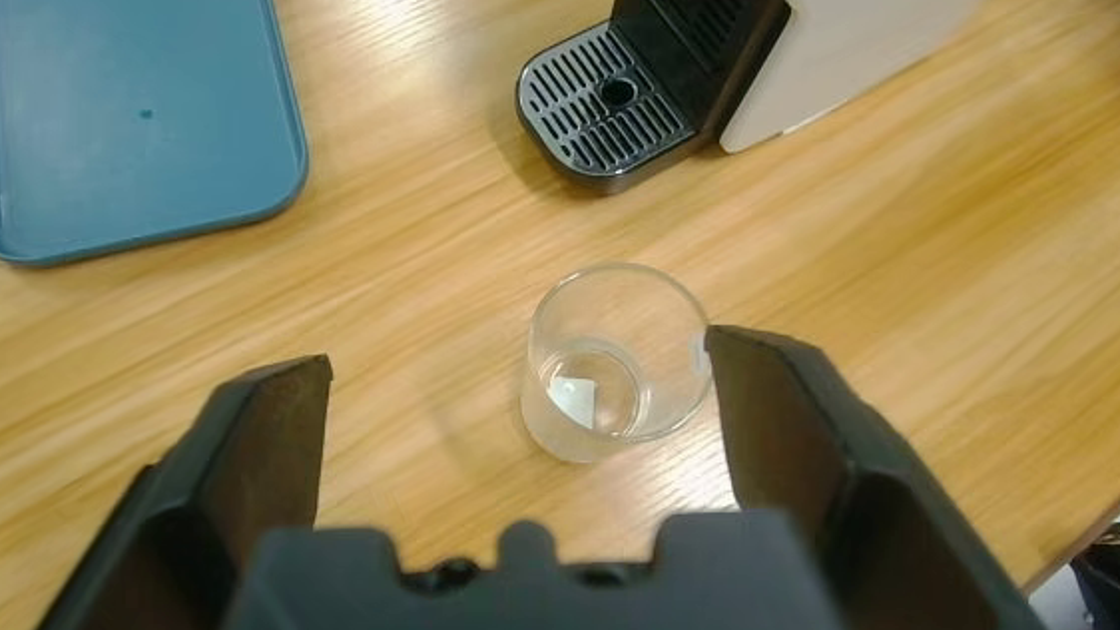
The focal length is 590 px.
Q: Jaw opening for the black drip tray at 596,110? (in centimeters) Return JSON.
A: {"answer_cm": 7.1}
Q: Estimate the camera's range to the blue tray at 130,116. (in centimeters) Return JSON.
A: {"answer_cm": 31.8}
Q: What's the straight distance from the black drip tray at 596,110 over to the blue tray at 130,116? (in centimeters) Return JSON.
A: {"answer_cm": 25.2}
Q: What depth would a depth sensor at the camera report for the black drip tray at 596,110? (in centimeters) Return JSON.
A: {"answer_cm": 31.6}
